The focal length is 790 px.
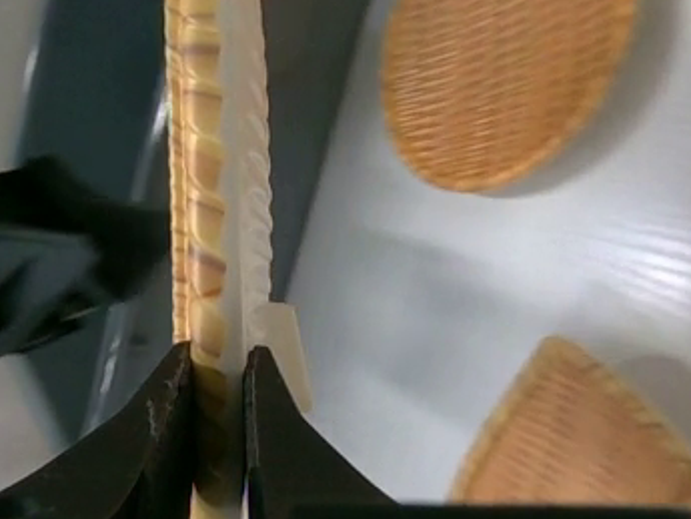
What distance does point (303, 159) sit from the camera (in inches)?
22.27

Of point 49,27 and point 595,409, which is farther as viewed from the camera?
point 49,27

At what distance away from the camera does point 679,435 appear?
0.355m

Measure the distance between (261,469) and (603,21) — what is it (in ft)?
1.160

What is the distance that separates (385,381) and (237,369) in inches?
15.21

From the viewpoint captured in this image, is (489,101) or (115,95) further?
(115,95)

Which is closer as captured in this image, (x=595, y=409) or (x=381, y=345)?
(x=595, y=409)

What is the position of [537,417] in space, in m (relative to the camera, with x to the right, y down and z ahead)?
(0.089, 0.074, 0.381)

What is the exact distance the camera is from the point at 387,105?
0.498 metres

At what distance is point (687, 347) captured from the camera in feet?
1.170

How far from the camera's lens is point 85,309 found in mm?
418

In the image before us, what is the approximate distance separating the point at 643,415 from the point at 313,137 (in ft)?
1.029

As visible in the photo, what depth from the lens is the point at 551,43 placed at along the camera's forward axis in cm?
41.9

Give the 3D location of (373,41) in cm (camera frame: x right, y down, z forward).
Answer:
(1.9, -15.2, 55.2)

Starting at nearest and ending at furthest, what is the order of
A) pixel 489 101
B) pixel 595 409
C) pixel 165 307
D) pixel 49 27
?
1. pixel 595 409
2. pixel 489 101
3. pixel 165 307
4. pixel 49 27

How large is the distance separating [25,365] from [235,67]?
60.7cm

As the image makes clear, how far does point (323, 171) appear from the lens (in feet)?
1.912

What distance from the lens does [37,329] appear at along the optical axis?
0.372 meters

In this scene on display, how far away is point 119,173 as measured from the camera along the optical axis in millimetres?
813

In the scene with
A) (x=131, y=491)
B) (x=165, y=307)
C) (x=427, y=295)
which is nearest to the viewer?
(x=131, y=491)

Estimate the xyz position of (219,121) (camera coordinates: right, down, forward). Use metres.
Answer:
(-0.020, -0.022, 0.125)

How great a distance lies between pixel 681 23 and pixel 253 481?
14.16 inches

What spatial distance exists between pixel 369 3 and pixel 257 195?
1.477 feet
